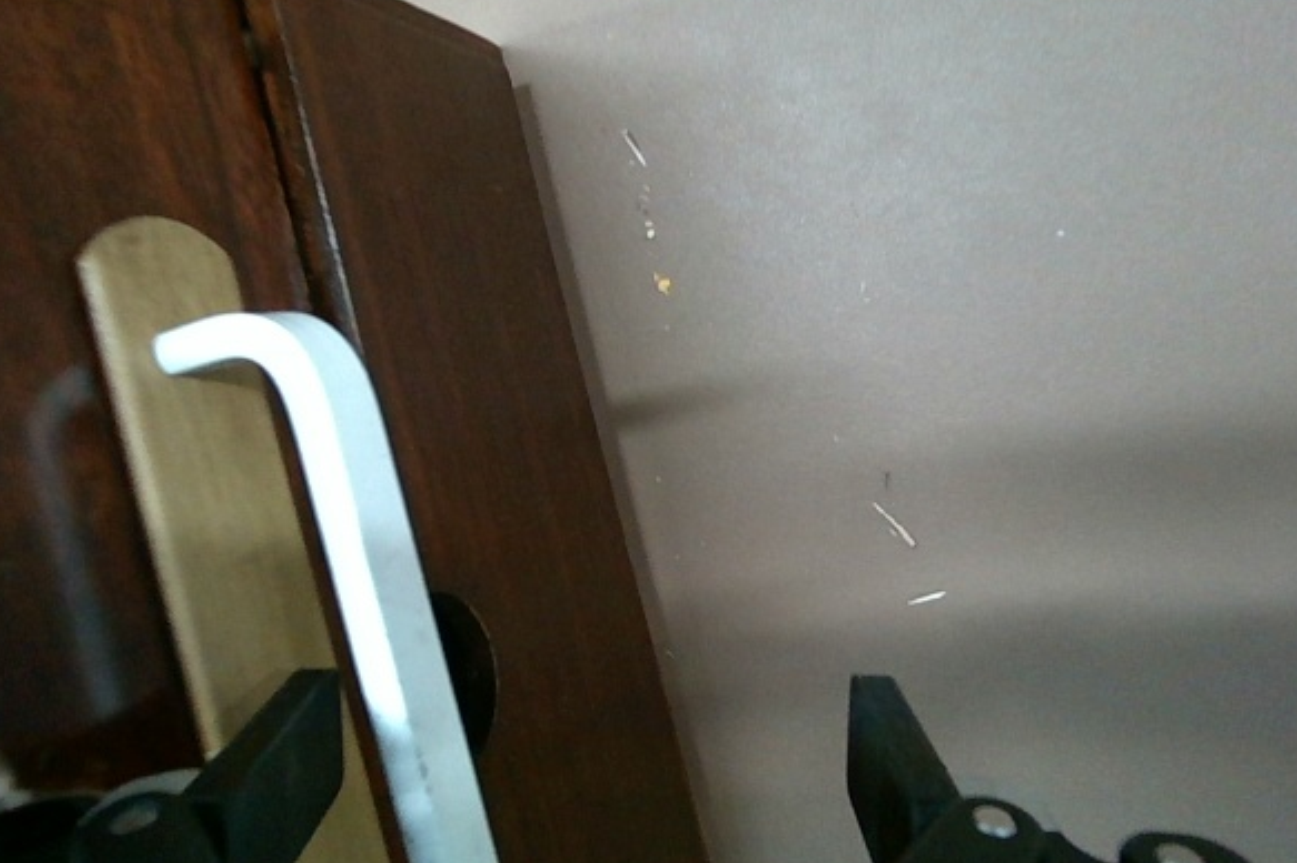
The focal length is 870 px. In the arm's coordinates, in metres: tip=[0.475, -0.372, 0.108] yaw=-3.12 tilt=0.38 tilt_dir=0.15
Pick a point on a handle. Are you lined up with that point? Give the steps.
Handle: at (357, 537)
Spot straight below the gripper: (756, 515)
Error right in the picture ~ -0.020 m
Error up in the picture ~ 0.042 m (measured parallel to the ground, though from here the point appears below the landing spot)
Picture right, in the arm's axes = (cos(yaw), sin(yaw)) = (cos(-3.12), sin(-3.12)) = (-1.000, -0.022)
Picture up, in the arm's axes = (-sin(yaw), cos(yaw)) = (0.022, -1.000)
Move = error right * picture right + error up * picture up = -0.020 * (-1.000, -0.022) + 0.042 * (0.022, -1.000) = (0.021, -0.042) m
New position = tip + move = (0.475, -0.372) + (0.021, -0.042) = (0.496, -0.414) m
Length of the move = sqrt(0.021**2 + (-0.042)**2) = 0.047 m
Lined up (within 0.02 m)? 0.047 >= 0.02, so no
